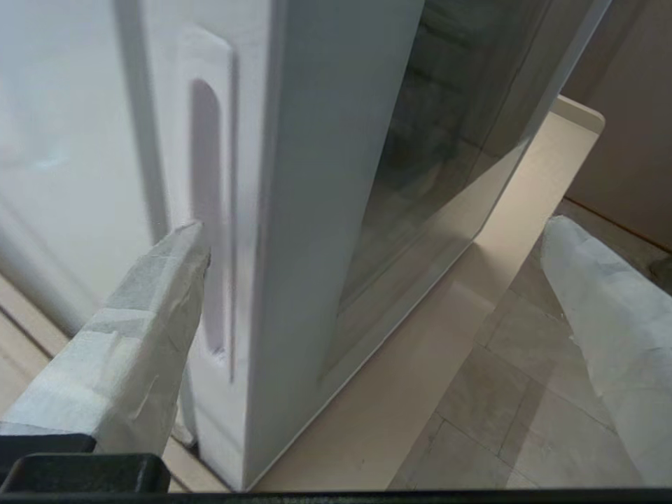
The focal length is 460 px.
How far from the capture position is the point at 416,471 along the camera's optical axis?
122.2 centimetres

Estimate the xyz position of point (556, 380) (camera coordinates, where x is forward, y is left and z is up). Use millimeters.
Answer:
(1522, -748, -437)

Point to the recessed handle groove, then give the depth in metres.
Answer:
(209, 211), 0.125 metres

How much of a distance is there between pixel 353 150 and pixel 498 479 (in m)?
1.374

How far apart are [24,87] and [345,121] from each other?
120 millimetres

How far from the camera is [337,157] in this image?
0.127 m

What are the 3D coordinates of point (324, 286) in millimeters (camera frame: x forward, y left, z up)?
(175, 5, -13)

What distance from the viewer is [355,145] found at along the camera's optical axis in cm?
13.1

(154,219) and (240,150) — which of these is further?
(154,219)

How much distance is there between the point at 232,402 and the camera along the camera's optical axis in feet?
0.627

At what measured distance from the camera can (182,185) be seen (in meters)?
0.128

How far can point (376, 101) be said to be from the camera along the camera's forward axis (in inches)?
5.00

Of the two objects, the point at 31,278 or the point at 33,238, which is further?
the point at 31,278

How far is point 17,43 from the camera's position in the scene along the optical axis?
14.4cm

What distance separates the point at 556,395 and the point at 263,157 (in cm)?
164.3

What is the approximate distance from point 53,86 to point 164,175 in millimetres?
51

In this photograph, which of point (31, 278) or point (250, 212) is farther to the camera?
point (31, 278)

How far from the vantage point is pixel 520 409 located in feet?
4.661
